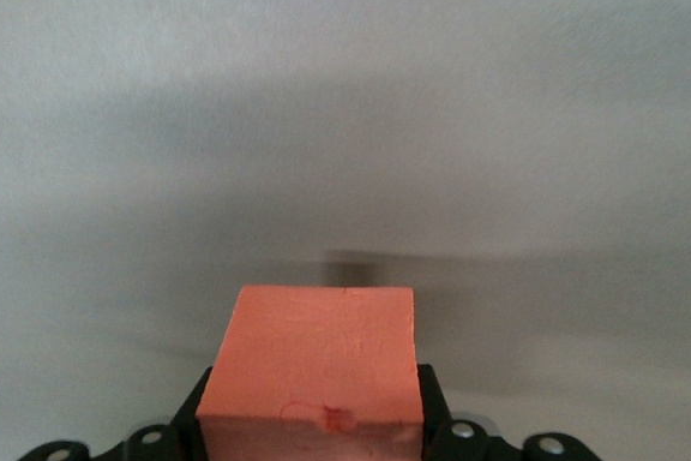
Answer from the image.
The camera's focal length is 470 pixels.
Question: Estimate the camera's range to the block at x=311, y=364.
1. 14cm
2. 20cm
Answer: 1.

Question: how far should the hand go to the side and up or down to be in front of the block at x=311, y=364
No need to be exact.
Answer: Left: 0cm; up: 2cm.

